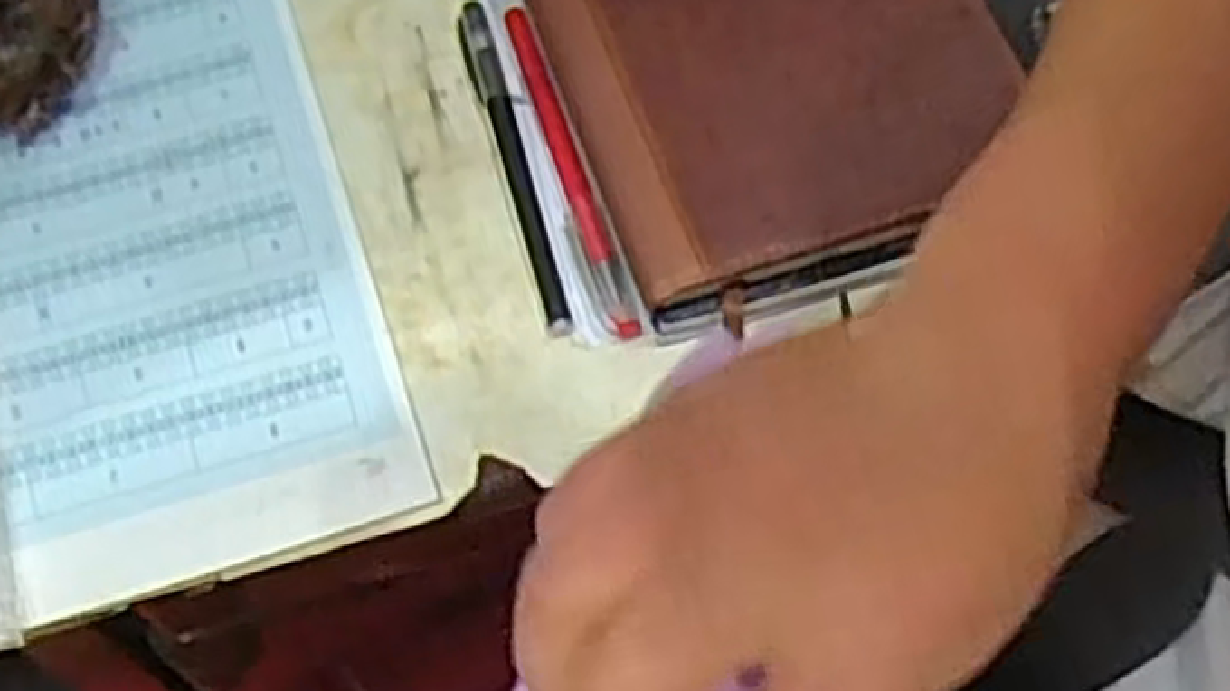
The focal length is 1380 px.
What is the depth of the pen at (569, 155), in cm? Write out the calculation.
Edge pixels: (512, 7), (630, 341)
Actual size across the line of sight ≈ 12.7 cm
Size in pixels = √((630 - 512)² + (341 - 7)²) = 354 px
Distance = focal length × actual size / size in pixels = 1380 × 12.7 / 354 = 49.5 cm
